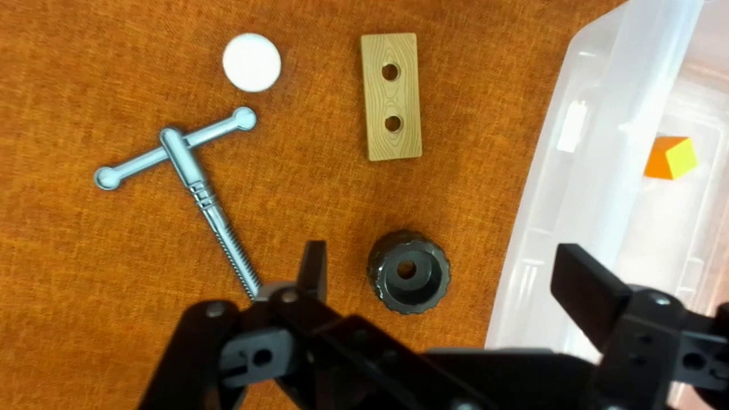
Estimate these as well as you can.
### Compute the norm of the vector from the black nut seen at [424, 272] to the tan wood-grained block seen at [392, 97]. In centimetres, please. No need to be exact. Format: JSON
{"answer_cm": 13}

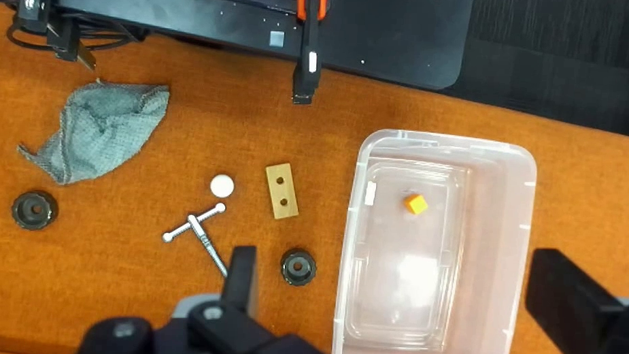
### Compute the norm of the vector from the small orange cube seen at [415, 204] to the box seen at [411, 267]. In centimetres, please. No need to be exact. Format: JSON
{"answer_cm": 12}

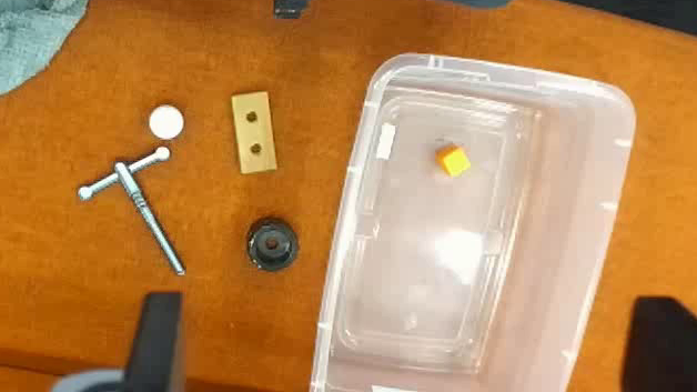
### Compute the norm of the vector from the surface at [369, 371] to the storage box seen at [581, 234]. In centimetres, please. No need to be exact. Format: JSON
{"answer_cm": 29}

